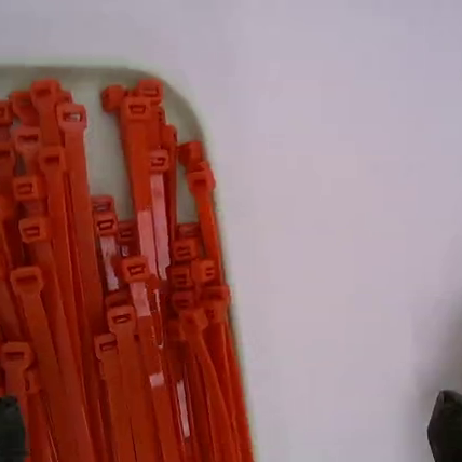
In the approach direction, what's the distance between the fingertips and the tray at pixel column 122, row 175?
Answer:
3.5 inches
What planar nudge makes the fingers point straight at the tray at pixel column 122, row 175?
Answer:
left 1.6 inches, up 1.3 inches
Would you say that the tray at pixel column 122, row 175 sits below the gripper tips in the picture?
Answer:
no
